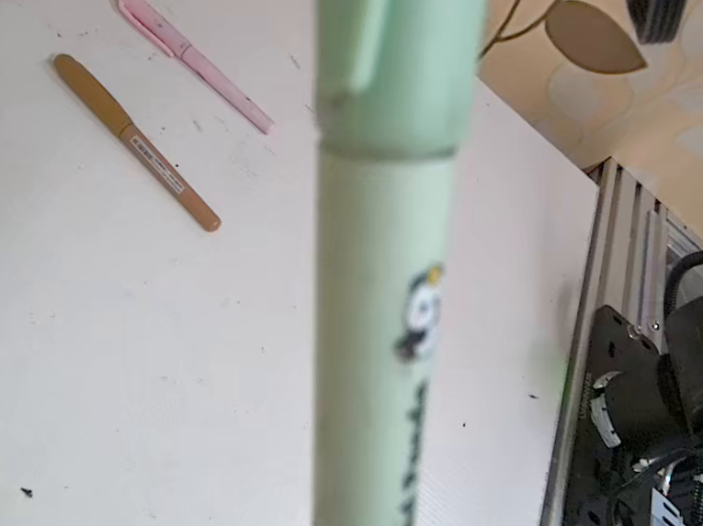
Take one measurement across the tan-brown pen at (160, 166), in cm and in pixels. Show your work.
Real span ≈ 14.1 cm
Endpoints: (56, 55), (217, 228)
Apparent span = √((217 − 56)² + (228 − 55)²) = 236 px
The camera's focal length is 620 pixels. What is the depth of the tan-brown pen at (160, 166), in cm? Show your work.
Distance from the camera = focal length × real span ÷ apparent span = 620 × 14.1 ÷ 236 = 37.0 cm
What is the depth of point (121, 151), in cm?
38.2
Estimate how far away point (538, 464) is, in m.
0.43
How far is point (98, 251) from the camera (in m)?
0.34
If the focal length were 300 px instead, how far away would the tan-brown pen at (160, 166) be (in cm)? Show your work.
Distance from the camera = focal length × real span ÷ apparent span = 300 × 14.1 ÷ 236 = 17.9 cm
